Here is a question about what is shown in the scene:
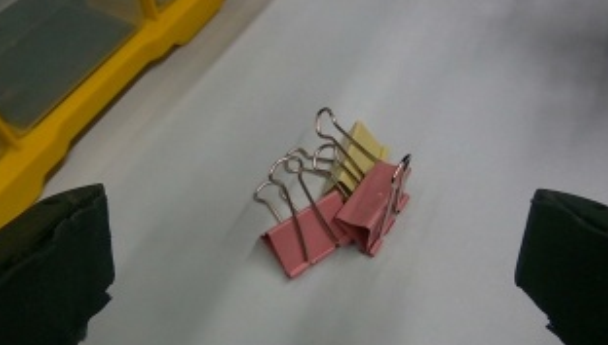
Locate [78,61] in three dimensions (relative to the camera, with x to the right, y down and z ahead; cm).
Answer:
(-12.9, -6.4, 23.5)

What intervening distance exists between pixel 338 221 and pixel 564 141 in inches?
6.18

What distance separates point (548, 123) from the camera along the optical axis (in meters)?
0.27

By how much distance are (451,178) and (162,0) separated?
0.21 meters

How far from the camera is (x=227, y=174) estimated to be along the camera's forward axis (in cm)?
23.9

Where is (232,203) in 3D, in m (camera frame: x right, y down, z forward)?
(-0.039, 0.017, 0.228)

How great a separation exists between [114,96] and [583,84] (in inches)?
12.15

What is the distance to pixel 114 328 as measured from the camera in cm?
18.7

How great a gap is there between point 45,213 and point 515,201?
23.1 centimetres

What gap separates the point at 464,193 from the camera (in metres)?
0.24

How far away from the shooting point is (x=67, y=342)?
0.230ft

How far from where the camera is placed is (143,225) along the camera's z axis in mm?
218

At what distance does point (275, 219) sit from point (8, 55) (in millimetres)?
153

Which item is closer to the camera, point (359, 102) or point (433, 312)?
point (433, 312)

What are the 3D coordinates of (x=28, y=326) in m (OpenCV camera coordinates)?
(-0.042, 0.023, 0.060)

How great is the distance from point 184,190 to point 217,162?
25 mm

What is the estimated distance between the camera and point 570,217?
0.08 m

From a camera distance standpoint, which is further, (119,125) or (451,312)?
(119,125)

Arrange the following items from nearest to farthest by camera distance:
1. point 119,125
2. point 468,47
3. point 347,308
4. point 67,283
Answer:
1. point 67,283
2. point 347,308
3. point 119,125
4. point 468,47

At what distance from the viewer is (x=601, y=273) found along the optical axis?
7.5 cm

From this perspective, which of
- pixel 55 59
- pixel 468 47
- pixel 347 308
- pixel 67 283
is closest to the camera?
pixel 67 283

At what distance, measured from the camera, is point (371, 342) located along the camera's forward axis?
191 mm
